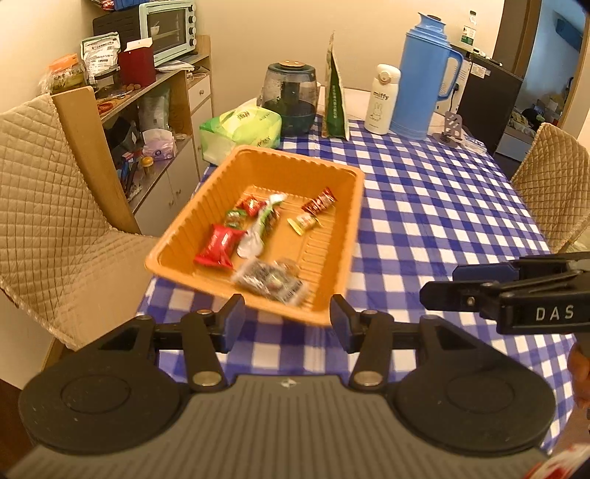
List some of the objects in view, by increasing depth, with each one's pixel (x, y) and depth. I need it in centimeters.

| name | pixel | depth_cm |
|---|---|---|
| clear plastic snack packet | [273, 282] | 31.4 |
| wrapped candy | [288, 265] | 33.8 |
| red snack packet | [222, 243] | 34.2 |
| wrapped candy | [252, 245] | 35.7 |
| orange plastic tray | [323, 255] | 37.5 |
| wrapped candy | [235, 219] | 39.4 |
| wrapped candy | [306, 221] | 40.0 |
| red snack packet | [252, 205] | 40.7 |
| red snack packet | [326, 199] | 42.1 |
| green tissue pack | [250, 124] | 47.9 |
| blue plastic thermos jug | [427, 50] | 50.2 |
| white thermos bottle | [384, 92] | 57.5 |
| red box | [137, 66] | 69.9 |
| toaster oven | [170, 24] | 88.7 |

